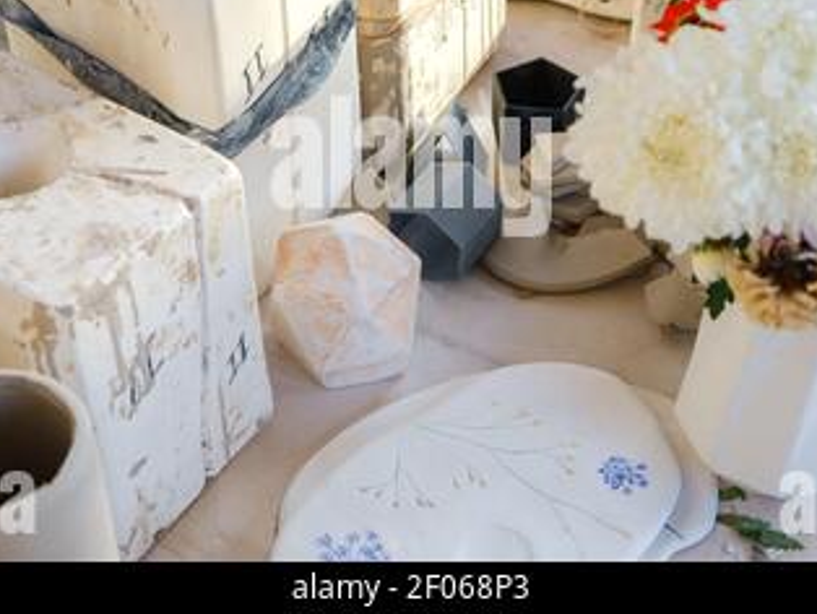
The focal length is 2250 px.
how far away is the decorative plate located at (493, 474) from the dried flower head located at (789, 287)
~0.192 meters

